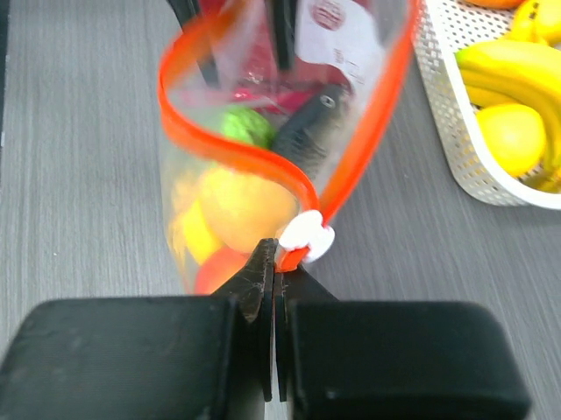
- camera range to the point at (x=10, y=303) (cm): 32.9
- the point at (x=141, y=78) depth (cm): 39.9
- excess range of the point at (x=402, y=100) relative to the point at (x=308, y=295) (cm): 32.3
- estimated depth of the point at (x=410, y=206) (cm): 37.6
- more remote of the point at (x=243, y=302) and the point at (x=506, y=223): point at (x=506, y=223)
